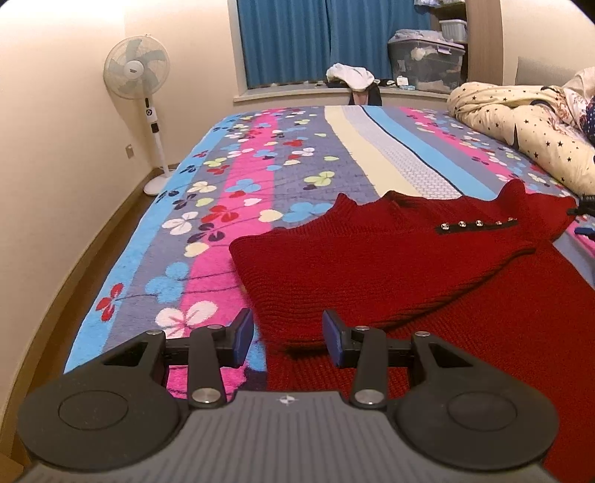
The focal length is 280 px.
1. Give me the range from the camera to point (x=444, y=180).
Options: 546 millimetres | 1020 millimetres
546 millimetres
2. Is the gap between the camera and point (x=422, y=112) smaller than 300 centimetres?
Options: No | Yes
Yes
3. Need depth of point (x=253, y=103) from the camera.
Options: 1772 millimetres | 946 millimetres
1772 millimetres
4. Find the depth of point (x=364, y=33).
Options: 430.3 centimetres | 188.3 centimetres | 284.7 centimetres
188.3 centimetres
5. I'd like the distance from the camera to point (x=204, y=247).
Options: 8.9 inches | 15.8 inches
15.8 inches
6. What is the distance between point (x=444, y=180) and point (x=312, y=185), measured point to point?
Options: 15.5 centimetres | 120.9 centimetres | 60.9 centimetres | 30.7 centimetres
30.7 centimetres
